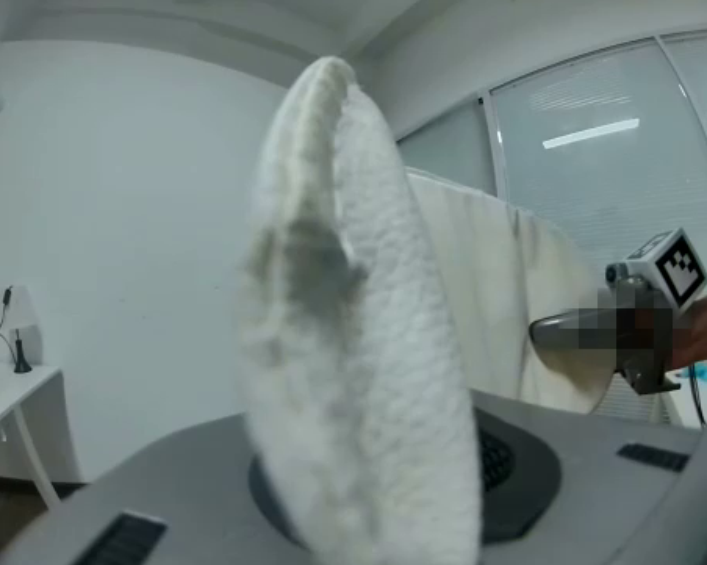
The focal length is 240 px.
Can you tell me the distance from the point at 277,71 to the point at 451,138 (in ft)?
5.04

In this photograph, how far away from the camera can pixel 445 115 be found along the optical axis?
139.5cm

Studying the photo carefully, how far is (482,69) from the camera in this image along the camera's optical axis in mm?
1095

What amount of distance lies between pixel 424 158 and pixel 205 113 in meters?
1.52

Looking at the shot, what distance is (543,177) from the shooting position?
91.1cm

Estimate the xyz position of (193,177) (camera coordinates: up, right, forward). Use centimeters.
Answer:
(55.7, -91.1, 115.8)

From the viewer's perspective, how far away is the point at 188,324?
1.18 metres

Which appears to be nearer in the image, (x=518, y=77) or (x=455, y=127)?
(x=518, y=77)

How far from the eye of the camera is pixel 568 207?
826mm

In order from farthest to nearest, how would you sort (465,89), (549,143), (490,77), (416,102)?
1. (416,102)
2. (465,89)
3. (490,77)
4. (549,143)

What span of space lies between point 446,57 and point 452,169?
1039mm

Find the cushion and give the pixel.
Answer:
[358,399]

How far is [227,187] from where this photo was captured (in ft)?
4.17

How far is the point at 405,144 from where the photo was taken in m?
1.74

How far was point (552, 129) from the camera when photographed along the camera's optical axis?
0.82 metres

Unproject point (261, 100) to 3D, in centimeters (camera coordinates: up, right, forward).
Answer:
(119.4, -66.4, 132.6)

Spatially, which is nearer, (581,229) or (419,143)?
(581,229)

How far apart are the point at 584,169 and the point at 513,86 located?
70.2 cm
